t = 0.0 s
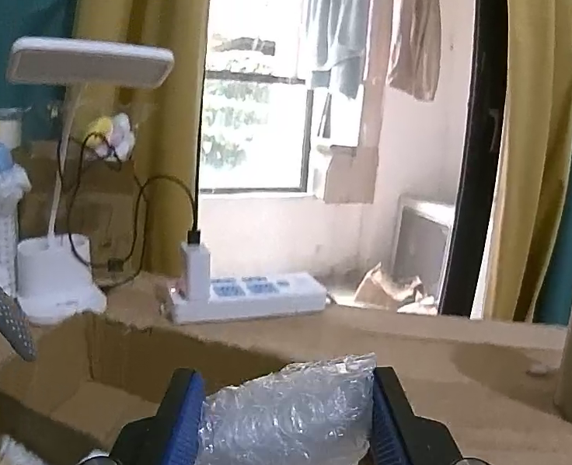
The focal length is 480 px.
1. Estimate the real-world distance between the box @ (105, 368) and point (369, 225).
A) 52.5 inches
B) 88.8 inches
B
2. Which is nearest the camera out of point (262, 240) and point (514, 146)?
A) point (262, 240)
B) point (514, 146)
B
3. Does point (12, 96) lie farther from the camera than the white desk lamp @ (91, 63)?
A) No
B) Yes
B
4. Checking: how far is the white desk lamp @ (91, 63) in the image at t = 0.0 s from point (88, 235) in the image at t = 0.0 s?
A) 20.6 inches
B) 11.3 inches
B
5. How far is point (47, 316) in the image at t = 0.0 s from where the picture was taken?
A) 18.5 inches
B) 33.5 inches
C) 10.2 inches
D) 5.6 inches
A
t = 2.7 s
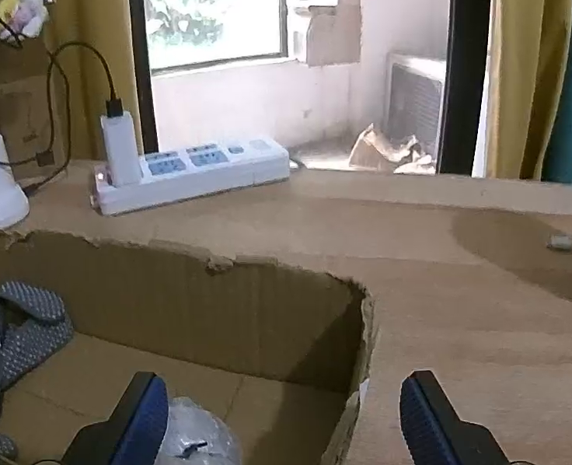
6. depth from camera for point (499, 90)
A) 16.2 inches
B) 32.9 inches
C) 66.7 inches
B
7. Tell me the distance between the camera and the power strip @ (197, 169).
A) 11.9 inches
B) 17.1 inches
B
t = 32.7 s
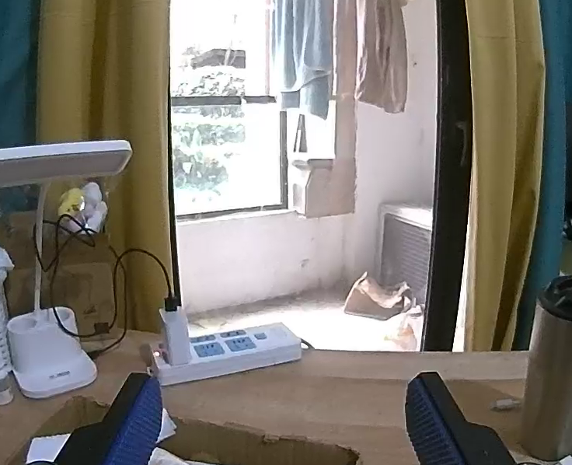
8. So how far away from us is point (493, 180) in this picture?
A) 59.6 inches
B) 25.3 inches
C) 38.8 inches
C
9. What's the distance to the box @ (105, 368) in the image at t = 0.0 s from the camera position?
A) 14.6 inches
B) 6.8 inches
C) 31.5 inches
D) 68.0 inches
A
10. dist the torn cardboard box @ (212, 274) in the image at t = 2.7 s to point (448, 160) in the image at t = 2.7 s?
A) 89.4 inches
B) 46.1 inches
B
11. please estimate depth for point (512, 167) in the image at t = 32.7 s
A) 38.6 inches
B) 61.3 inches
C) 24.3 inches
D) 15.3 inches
A
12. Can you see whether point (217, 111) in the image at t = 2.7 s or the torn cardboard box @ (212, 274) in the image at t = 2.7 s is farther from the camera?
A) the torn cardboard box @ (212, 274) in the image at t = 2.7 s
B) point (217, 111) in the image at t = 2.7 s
B
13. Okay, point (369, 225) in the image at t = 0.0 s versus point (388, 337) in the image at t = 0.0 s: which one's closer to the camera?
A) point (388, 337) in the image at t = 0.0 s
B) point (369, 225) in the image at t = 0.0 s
A
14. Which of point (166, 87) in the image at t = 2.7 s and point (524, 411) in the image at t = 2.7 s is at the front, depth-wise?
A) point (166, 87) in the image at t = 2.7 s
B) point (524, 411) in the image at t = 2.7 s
B
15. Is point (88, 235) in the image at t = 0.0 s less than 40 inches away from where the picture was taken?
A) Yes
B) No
A
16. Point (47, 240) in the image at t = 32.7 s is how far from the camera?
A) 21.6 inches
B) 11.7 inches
A
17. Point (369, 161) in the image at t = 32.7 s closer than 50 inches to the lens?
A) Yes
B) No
B
